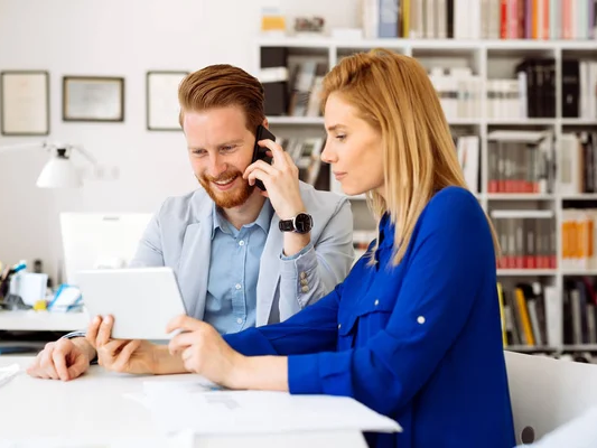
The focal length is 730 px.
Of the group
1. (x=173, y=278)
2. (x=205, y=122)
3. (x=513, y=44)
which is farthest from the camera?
(x=513, y=44)

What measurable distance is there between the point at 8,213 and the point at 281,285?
331cm

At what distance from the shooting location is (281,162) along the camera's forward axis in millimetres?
1686

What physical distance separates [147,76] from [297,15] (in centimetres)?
99

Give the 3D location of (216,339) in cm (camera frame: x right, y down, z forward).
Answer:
(-13, 18, 115)

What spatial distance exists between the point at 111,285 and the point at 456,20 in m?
3.35

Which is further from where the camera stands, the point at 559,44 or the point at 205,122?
the point at 559,44

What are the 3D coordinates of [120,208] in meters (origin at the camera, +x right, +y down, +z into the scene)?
(-1.09, -0.09, 4.45)

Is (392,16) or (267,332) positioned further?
(392,16)

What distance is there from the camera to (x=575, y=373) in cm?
117

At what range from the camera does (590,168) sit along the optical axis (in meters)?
4.09

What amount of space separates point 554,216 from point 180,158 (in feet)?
7.33

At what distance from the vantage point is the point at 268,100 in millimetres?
4067

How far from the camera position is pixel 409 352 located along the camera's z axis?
3.47ft

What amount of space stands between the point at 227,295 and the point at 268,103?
8.05 feet

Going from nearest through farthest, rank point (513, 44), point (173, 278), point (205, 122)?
1. point (173, 278)
2. point (205, 122)
3. point (513, 44)

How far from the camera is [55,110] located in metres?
4.45

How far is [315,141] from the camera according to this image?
412 centimetres

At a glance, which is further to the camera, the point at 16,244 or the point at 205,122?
the point at 16,244

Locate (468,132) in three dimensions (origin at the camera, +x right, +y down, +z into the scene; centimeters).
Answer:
(100, -54, 426)

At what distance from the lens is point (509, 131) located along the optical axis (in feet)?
13.9

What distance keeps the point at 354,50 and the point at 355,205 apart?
900mm

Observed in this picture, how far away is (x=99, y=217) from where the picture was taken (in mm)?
2869
